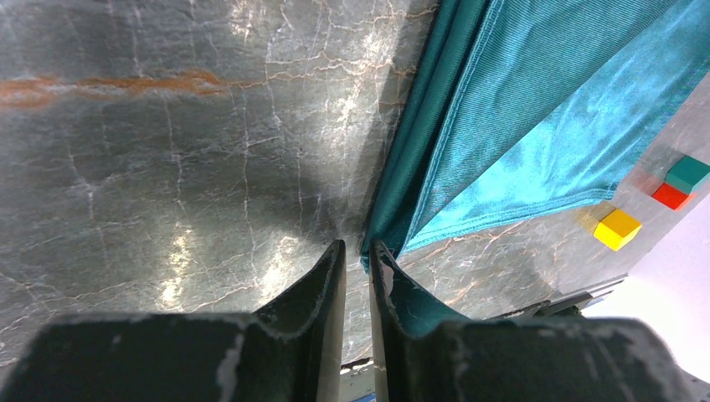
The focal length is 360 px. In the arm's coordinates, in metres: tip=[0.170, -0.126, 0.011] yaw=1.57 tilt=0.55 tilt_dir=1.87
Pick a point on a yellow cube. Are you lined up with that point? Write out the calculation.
Yellow cube: at (617, 228)
Where the gripper would land: (347, 235)
Offset right in the image ≈ 0.285 m
Offset up in the image ≈ -0.137 m
Image right, in the arm's axes = (cos(yaw), sin(yaw)) = (cos(1.57), sin(1.57)) = (0.001, 1.000)
Image up, in the arm's axes = (-sin(yaw), cos(yaw)) = (-1.000, 0.001)
Move = offset right × image right + offset up × image up = 0.285 × (0.001, 1.000) + (-0.137) × (-1.000, 0.001) = (0.137, 0.285) m
Target = tip + move = (0.170, -0.126) + (0.137, 0.285) = (0.307, 0.159) m
Length of the move = √(0.137² + 0.285²) = 0.316 m
Lined up (within 0.02 m)? 0.316 ≥ 0.02, so no
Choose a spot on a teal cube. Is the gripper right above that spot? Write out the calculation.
Teal cube: at (688, 172)
Where the gripper would land: (347, 235)
Offset right in the image ≈ 0.383 m
Offset up in the image ≈ -0.108 m (measured parallel to the ground, though from here the point appears above the landing spot)
Image right, in the arm's axes = (cos(yaw), sin(yaw)) = (cos(1.57), sin(1.57)) = (0.001, 1.000)
Image up, in the arm's axes = (-sin(yaw), cos(yaw)) = (-1.000, 0.001)
Move = offset right × image right + offset up × image up = 0.383 × (0.001, 1.000) + (-0.108) × (-1.000, 0.001) = (0.108, 0.383) m
Target = tip + move = (0.170, -0.126) + (0.108, 0.383) = (0.278, 0.257) m
Length of the move = √(0.108² + 0.383²) = 0.398 m
Lined up (within 0.02 m)? 0.398 ≥ 0.02, so no
